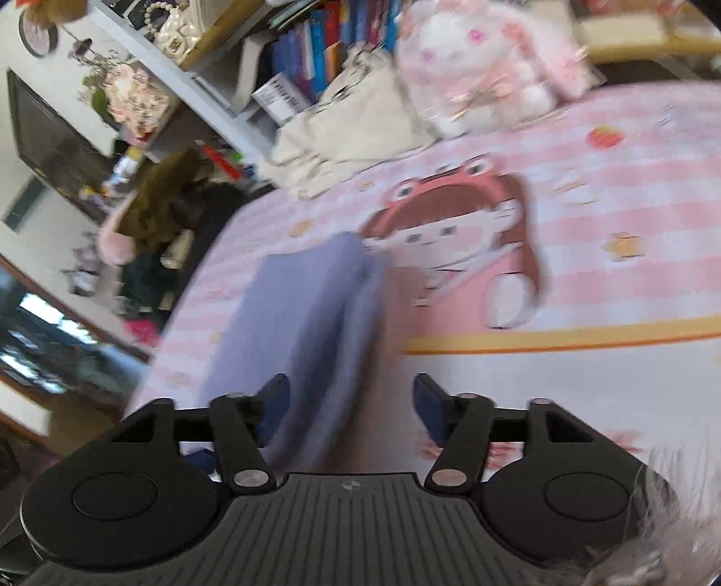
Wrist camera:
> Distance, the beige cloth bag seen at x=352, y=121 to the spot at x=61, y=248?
Approx. 260.7 cm.
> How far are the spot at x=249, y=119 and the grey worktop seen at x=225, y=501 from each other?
No grey worktop in this image.
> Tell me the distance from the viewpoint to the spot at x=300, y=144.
Approx. 50.9 cm.
